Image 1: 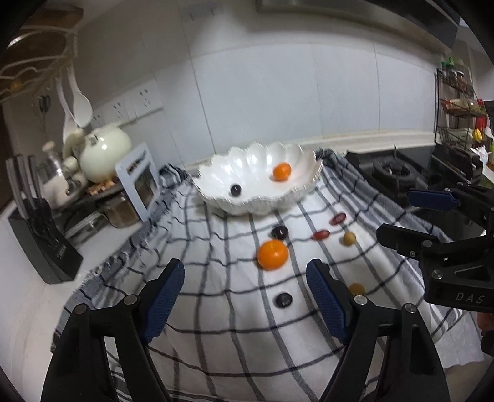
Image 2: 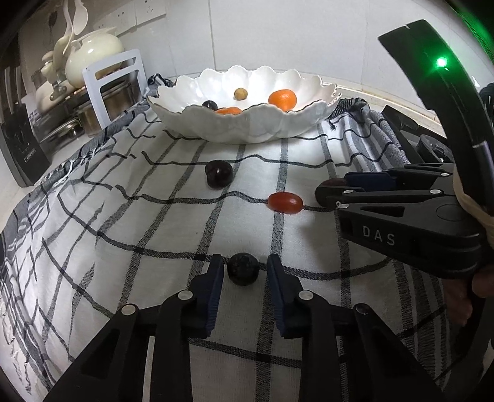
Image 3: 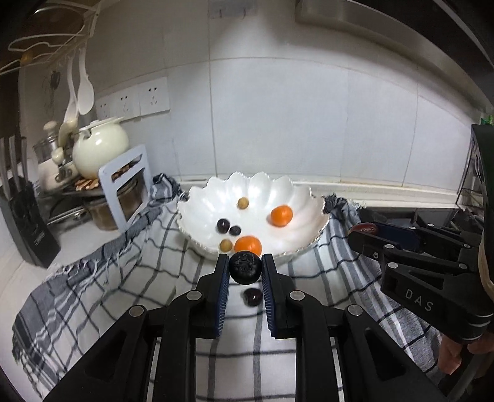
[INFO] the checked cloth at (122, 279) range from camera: 267 mm
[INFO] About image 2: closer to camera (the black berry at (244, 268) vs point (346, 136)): the black berry at (244, 268)
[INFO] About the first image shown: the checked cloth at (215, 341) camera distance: 189 mm
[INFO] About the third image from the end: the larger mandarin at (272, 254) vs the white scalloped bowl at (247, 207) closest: the larger mandarin
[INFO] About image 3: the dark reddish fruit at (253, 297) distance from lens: 238 mm
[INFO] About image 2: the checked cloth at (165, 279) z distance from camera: 125 mm
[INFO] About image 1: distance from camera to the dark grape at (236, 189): 429 mm
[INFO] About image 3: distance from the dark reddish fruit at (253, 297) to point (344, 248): 199 mm
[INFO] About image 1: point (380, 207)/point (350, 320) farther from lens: point (380, 207)
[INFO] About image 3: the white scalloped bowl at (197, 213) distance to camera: 386 mm
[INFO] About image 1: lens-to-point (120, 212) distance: 413 mm
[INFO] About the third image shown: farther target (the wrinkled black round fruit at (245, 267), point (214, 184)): point (214, 184)
